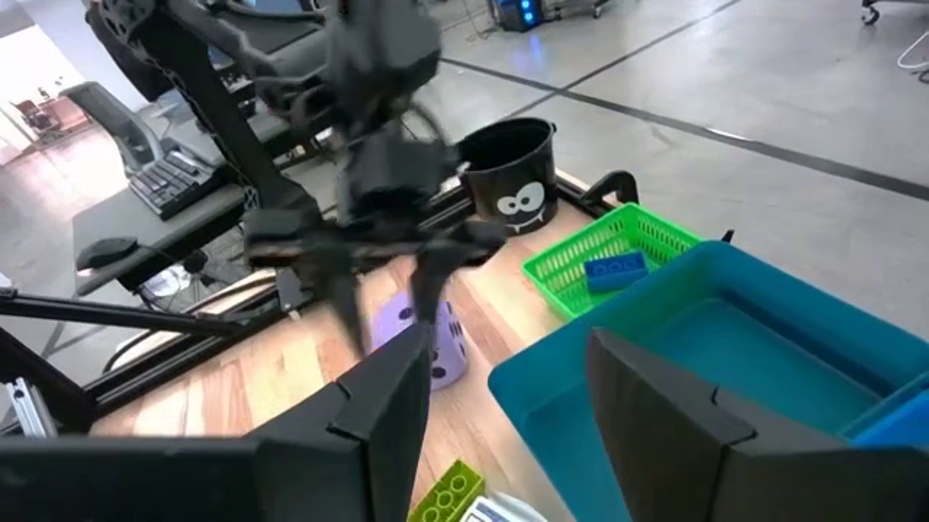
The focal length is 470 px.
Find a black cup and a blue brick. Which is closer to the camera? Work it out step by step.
Black cup: pixel (510, 168), depth ≈ 58.9 cm
Blue brick: pixel (614, 268), depth ≈ 49.5 cm
Comparison: 49.5 < 58.9
Answer: blue brick
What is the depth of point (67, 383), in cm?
61.7
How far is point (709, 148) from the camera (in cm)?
223.6
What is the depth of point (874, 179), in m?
1.748
